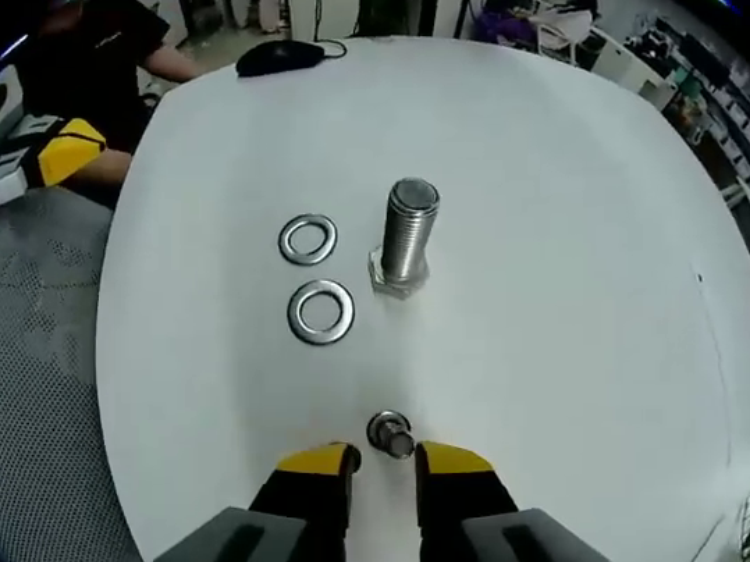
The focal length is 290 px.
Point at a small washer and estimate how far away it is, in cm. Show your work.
Pixel: (315, 288)
Edges: (288, 312), (354, 312)
Size in the image = 354 − 288 = 66 px
True size ≈ 3.6 cm
Depth = focal length × true size / size in the image = 290 × 3.6 / 66 = 15.8 cm
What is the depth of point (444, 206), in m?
0.18
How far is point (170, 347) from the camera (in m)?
0.15
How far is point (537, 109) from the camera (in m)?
0.24
